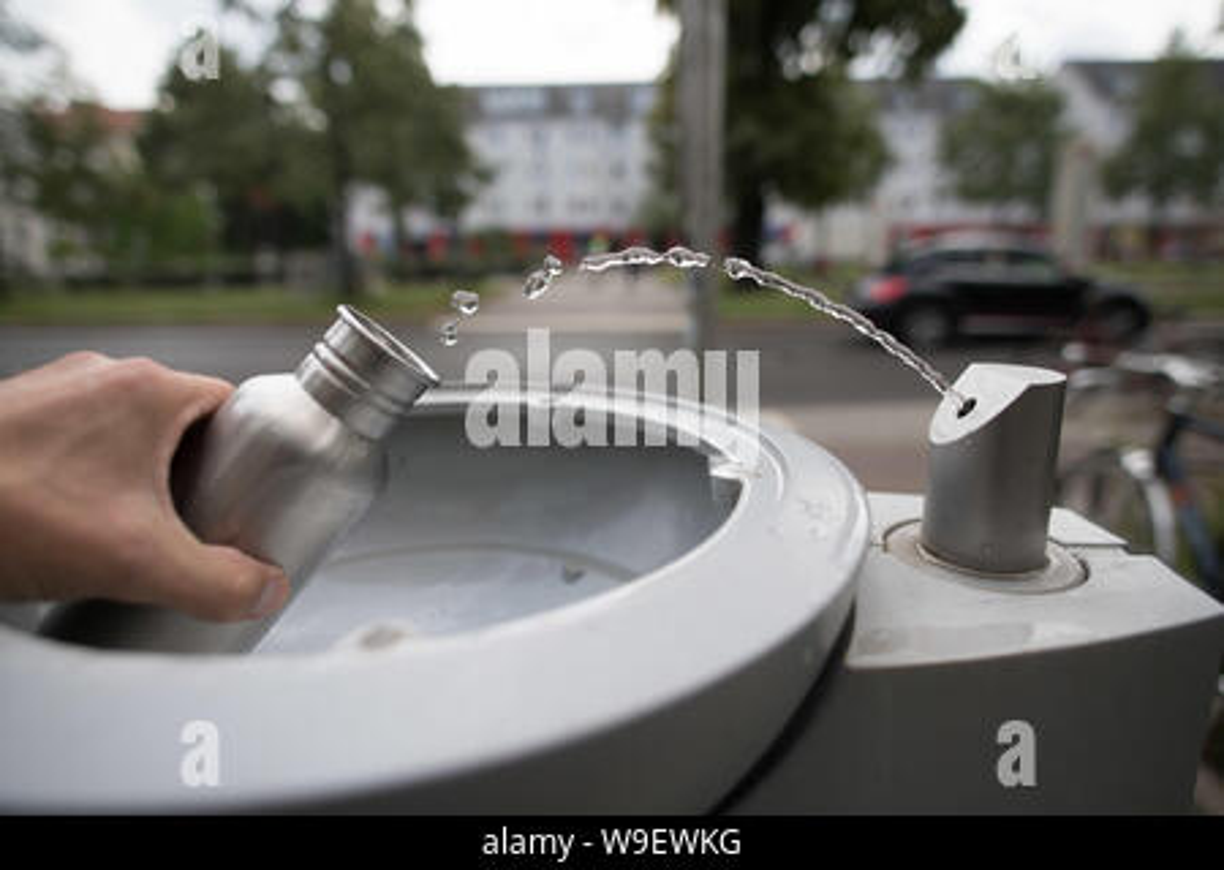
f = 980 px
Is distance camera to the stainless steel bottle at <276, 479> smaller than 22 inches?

yes

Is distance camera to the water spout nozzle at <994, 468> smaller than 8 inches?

no

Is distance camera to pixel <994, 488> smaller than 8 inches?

no

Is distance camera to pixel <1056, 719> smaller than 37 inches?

yes

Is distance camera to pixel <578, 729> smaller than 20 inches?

yes

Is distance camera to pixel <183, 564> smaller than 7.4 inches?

no

